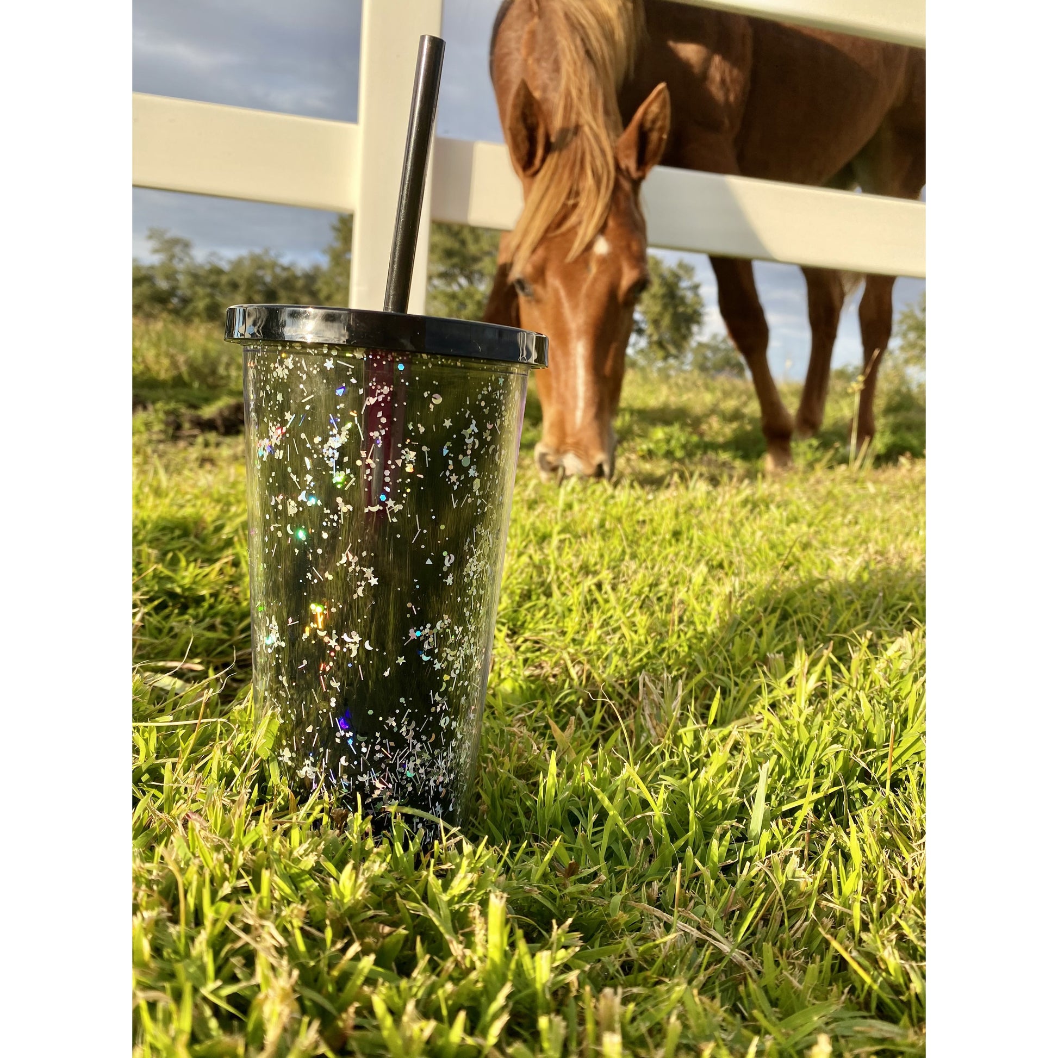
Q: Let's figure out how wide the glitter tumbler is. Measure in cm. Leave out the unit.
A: 8.2
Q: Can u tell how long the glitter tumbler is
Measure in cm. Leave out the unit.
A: 16.0
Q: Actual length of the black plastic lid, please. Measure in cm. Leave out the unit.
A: 9.7
